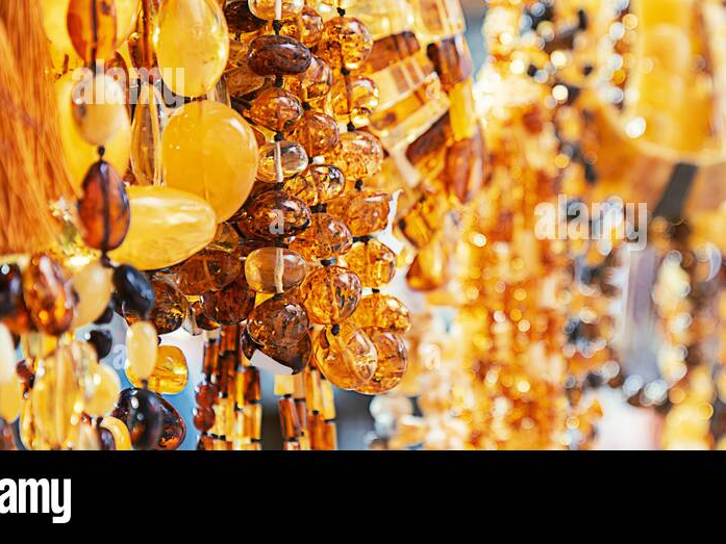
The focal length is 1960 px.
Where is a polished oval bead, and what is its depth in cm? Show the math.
Pixel: (165, 228)
Edges: (111, 257), (207, 203)
Apparent span = sqrt((207 - 111)**2 + (257 - 203)**2) = 110 px
Actual span ~ 3.0 cm
Distance = focal length * actual span / apparent span = 1960 * 3.0 / 110 = 53.5 cm
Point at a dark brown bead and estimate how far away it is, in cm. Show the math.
Pixel: (103, 207)
Edges: (102, 161), (104, 251)
Apparent span = sqrt((104 - 102)**2 + (251 - 161)**2) = 90 px
Actual span ~ 2.3 cm
Distance = focal length * actual span / apparent span = 1960 * 2.3 / 90 = 50.1 cm
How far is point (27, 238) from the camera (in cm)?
50.1
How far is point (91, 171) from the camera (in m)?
0.502
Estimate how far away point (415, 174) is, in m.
0.718
